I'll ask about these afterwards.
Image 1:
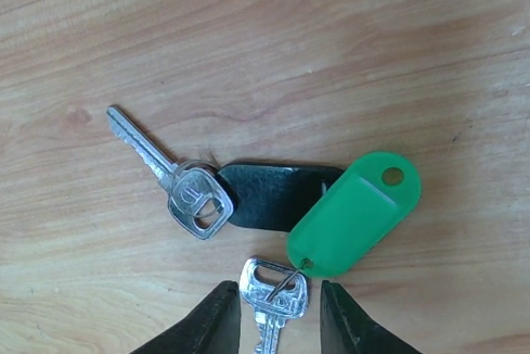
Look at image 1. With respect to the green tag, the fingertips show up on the left side of the frame.
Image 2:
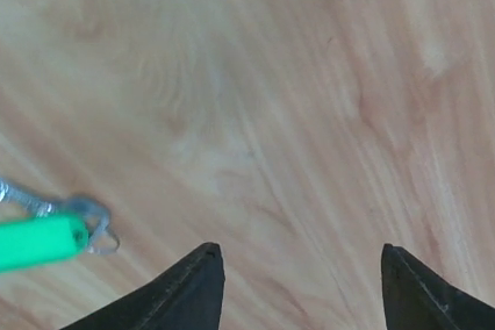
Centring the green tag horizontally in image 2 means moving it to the right.
